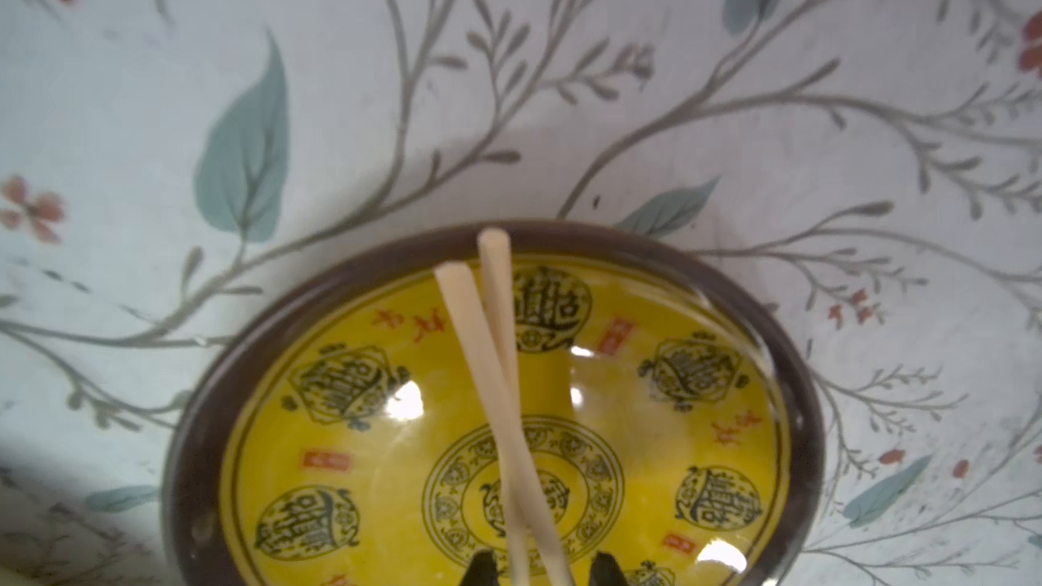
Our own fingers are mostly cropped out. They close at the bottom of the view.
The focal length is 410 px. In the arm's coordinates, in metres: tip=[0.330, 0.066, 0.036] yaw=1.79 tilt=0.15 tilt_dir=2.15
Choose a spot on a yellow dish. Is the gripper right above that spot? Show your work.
Yellow dish: at (181, 470)
Where the gripper would land: (539, 535)
Gap right in the picture ≈ -0.070 m
Gap up in the picture ≈ 0.033 m
Picture right, in the arm's axes = (cos(yaw), sin(yaw)) = (cos(1.79), sin(1.79)) = (-0.217, 0.976)
Picture up, in the arm's axes = (-sin(yaw), cos(yaw)) = (-0.976, -0.217)
Move = gap right · picture right + gap up · picture up = -0.070 · (-0.217, 0.976) + 0.033 · (-0.976, -0.217) = (-0.017, -0.075) m
Target = tip + move = (0.330, 0.066) + (-0.017, -0.075) = (0.313, -0.009) m
Length of the move = √((-0.017)² + (-0.075)²) = 0.077 m
Lined up (within 0.02 m)? 0.077 ≥ 0.02, so no
